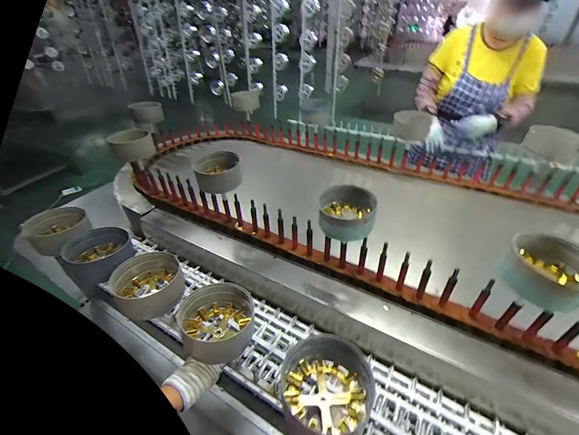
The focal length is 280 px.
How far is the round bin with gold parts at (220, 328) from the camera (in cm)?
53.3
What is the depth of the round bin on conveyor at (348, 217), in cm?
65.7
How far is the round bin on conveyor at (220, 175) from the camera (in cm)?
83.7
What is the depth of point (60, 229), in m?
0.671
